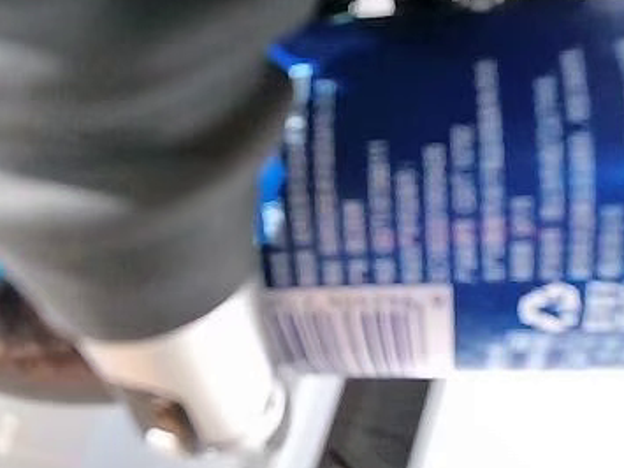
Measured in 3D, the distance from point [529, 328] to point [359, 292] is 1.2 inches.
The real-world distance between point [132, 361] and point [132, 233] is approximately 1.1 inches.
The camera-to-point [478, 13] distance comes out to 3.6 inches.
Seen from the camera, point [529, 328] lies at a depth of 3.6 inches.
